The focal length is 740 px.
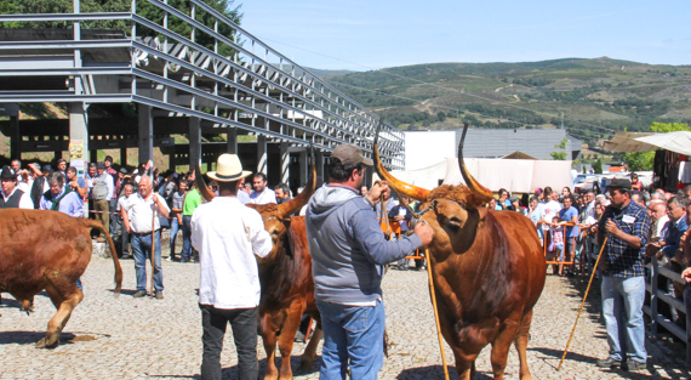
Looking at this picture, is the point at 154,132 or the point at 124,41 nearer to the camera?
the point at 124,41

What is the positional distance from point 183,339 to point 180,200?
9.38 metres

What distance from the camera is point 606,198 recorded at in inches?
688

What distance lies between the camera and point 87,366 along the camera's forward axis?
23.9 ft

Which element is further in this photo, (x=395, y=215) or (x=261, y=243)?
(x=395, y=215)

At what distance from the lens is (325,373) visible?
502cm

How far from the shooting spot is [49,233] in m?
8.36

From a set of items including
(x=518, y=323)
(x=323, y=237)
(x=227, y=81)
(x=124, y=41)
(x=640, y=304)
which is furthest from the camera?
(x=227, y=81)

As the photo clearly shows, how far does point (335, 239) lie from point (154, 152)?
40152 mm

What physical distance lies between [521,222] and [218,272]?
11.1 feet

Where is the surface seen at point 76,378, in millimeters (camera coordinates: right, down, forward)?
(-2501, 1750, 6821)

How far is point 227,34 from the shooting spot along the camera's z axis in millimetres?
48677

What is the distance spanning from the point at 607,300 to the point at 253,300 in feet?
13.4

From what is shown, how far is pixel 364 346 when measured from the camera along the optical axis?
4.91 meters

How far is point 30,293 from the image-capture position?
8.35 metres

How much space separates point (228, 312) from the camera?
547 cm

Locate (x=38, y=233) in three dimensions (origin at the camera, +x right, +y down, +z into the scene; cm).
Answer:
(-349, 50, 829)

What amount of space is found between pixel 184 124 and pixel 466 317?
66.6 feet

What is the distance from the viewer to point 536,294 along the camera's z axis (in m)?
7.19

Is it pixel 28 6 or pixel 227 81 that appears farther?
pixel 28 6

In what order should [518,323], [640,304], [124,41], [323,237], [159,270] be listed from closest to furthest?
[323,237] < [518,323] < [640,304] < [159,270] < [124,41]

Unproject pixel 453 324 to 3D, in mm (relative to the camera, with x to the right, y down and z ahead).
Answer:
(861, 1070, 5925)

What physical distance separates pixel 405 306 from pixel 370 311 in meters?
6.75
